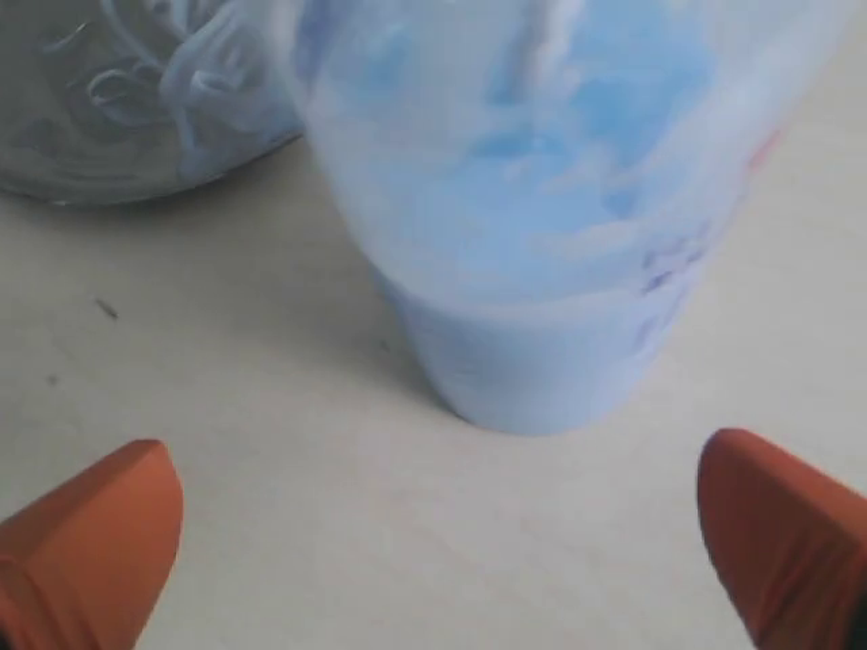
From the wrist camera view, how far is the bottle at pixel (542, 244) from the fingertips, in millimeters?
49 mm.
